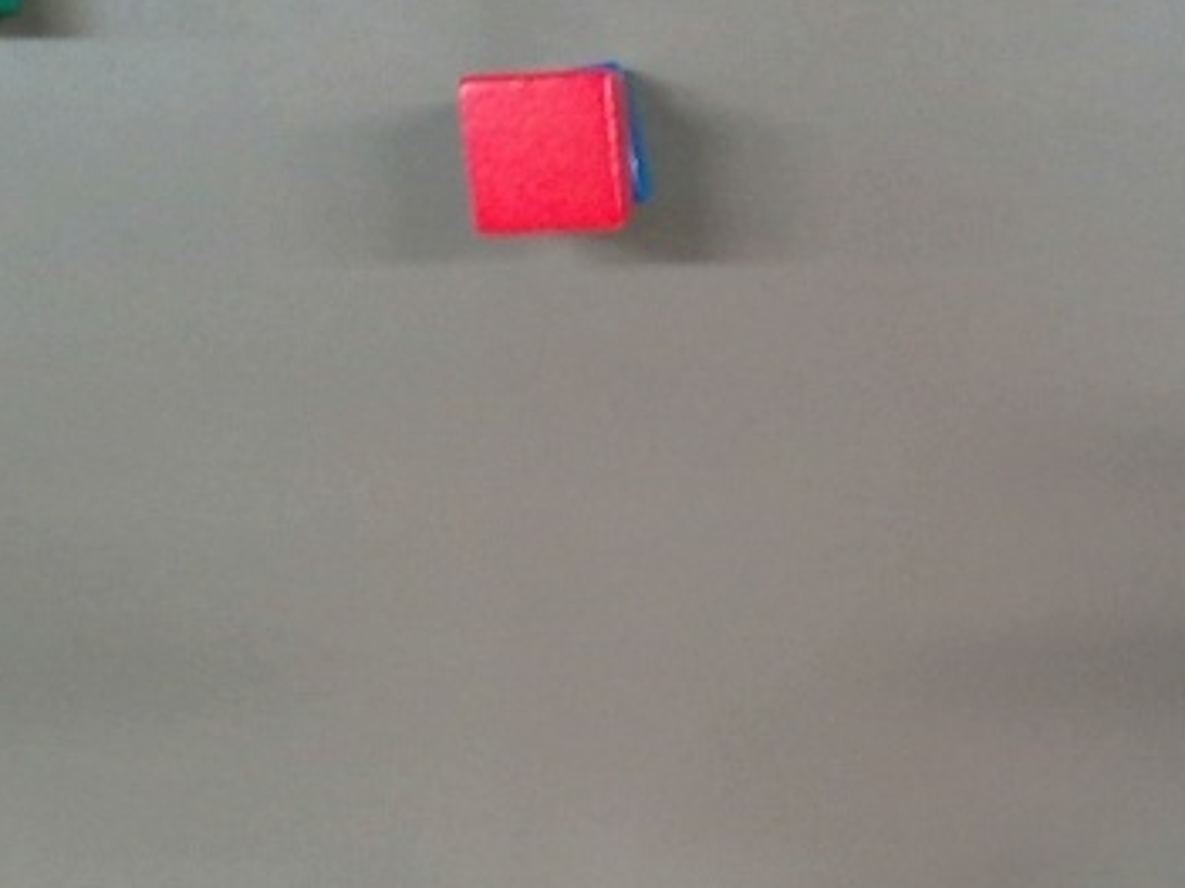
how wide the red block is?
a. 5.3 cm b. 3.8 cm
a
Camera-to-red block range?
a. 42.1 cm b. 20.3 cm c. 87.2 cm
a
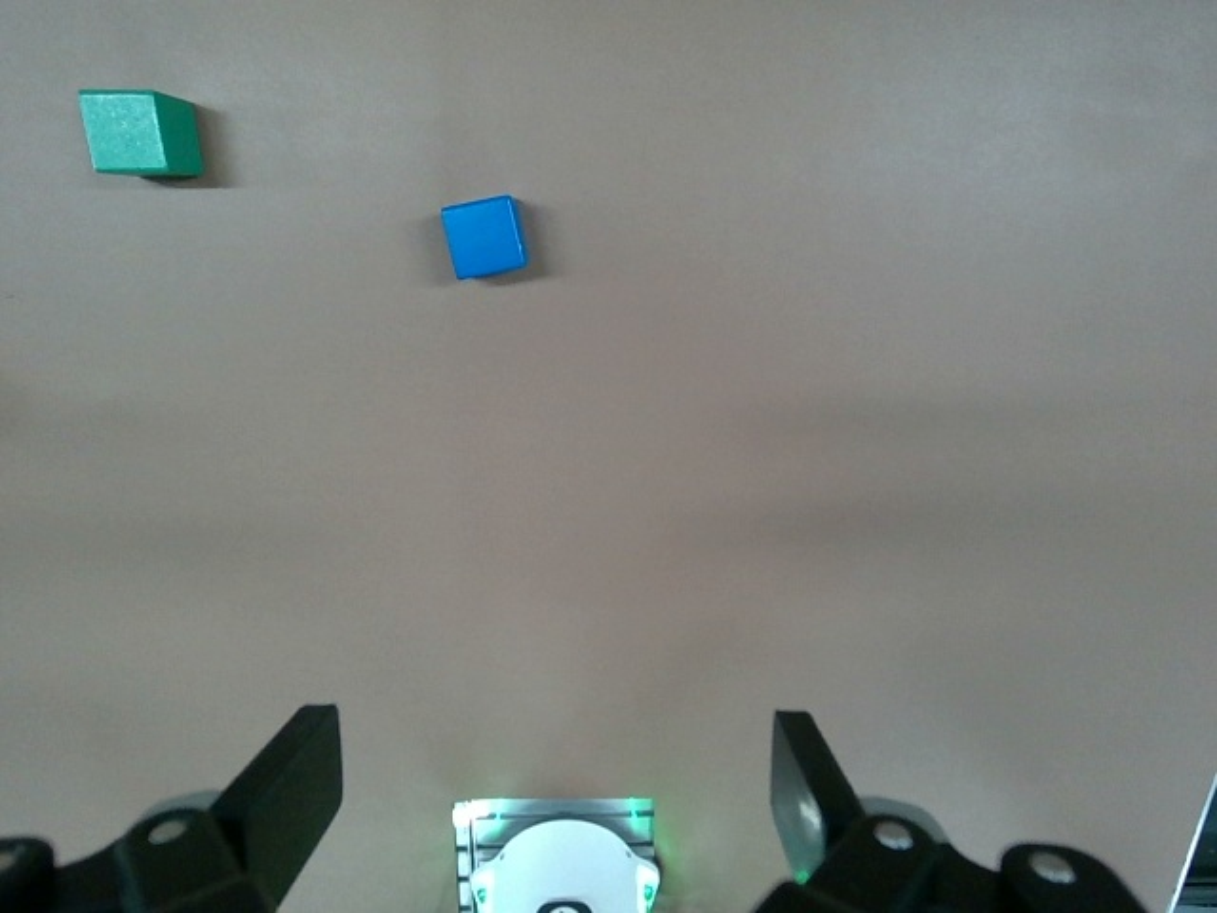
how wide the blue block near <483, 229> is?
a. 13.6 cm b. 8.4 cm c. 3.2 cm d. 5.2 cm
d
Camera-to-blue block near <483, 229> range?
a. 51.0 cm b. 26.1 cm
a
